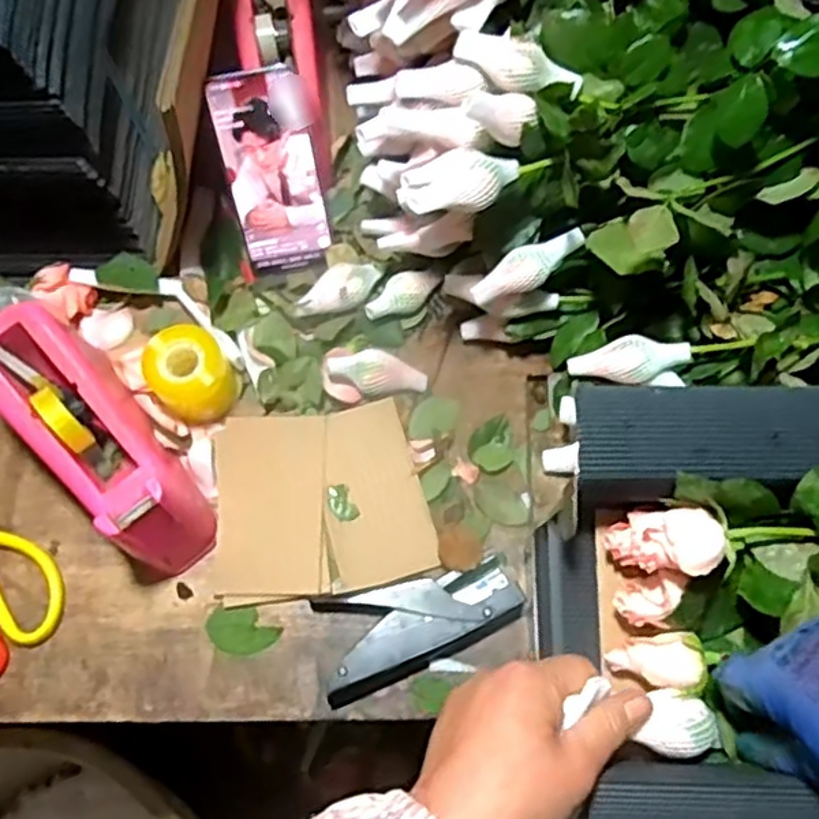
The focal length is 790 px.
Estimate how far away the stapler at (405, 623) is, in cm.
56.8
